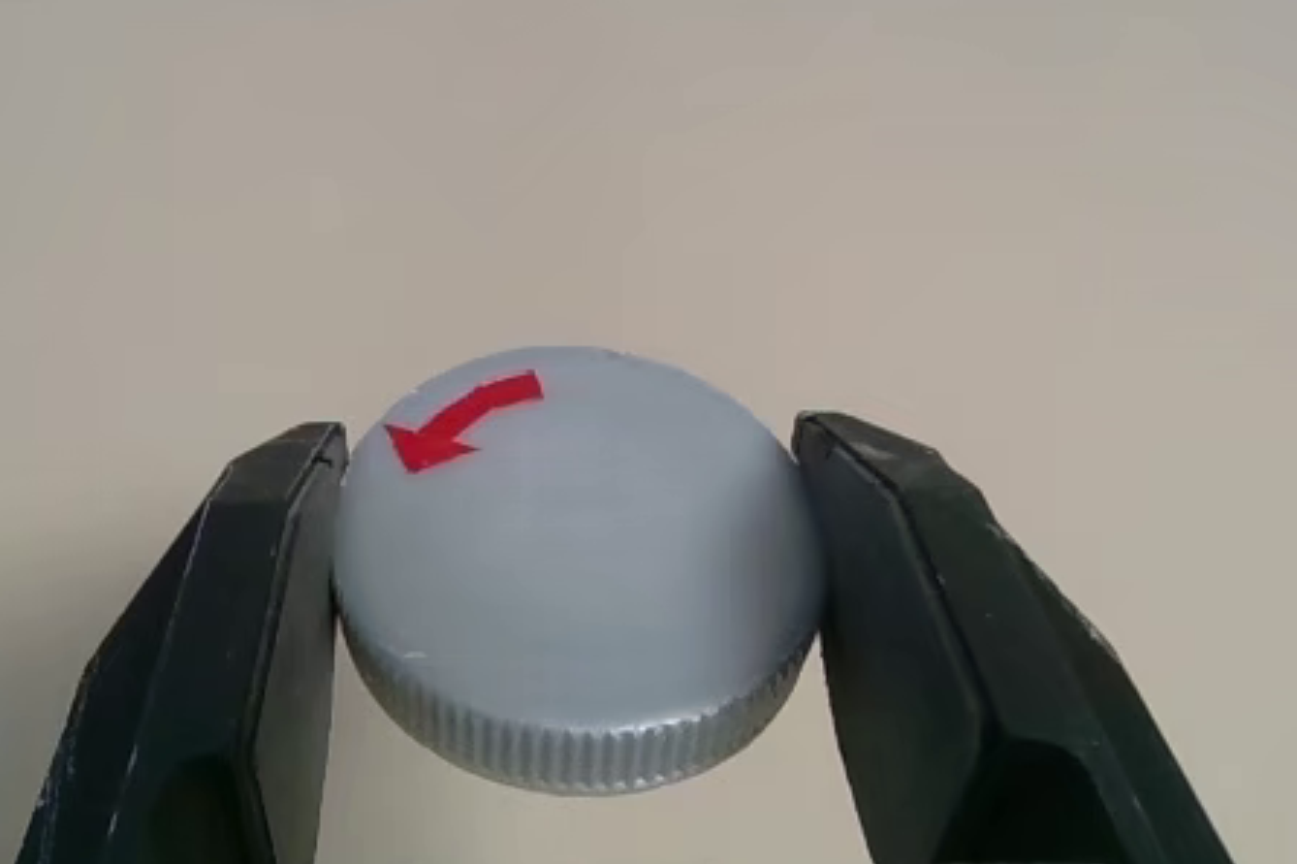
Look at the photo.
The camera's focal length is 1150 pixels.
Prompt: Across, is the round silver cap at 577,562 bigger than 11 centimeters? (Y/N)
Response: N

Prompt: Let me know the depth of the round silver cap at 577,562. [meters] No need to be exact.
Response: 0.11 meters from the camera.

